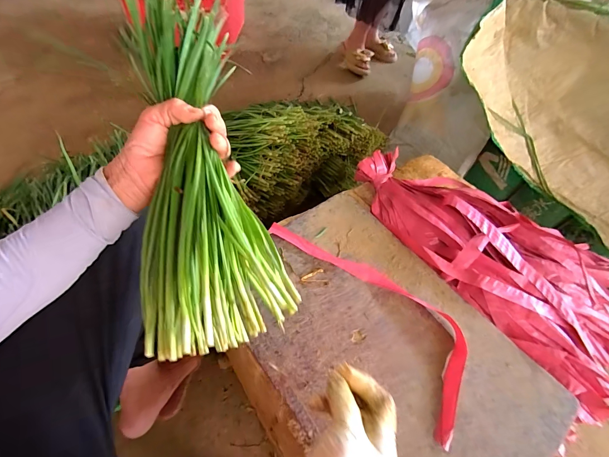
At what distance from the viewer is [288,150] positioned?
0.714m

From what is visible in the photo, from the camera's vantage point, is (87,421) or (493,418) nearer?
(87,421)

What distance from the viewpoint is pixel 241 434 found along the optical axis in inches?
23.83

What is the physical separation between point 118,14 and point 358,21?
1.207 metres

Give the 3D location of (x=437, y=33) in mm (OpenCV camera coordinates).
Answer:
(350, -518, 818)

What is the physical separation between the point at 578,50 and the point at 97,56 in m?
1.744

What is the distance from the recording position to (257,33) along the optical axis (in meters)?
1.590

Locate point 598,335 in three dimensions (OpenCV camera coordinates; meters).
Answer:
(0.432, 0.156, 0.478)

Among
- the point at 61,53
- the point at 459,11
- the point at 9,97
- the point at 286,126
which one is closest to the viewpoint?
the point at 286,126

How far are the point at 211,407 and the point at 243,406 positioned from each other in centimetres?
6.3

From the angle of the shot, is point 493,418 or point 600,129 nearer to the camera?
point 493,418

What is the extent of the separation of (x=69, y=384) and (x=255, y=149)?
520mm

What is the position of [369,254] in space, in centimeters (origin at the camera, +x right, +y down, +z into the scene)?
(10.2, 4.0, 49.7)

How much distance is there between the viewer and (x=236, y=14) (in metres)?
1.400

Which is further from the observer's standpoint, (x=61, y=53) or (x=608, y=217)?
(x=61, y=53)

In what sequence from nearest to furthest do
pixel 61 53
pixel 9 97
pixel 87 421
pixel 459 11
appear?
1. pixel 87 421
2. pixel 459 11
3. pixel 9 97
4. pixel 61 53

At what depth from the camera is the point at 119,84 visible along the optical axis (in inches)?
47.61

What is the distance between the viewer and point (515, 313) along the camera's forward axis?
1.536ft

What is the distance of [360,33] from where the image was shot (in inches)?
52.63

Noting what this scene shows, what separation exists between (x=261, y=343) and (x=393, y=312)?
187 mm

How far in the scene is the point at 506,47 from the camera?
720 mm

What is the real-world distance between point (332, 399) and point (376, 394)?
0.041m

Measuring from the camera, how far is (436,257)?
486 mm
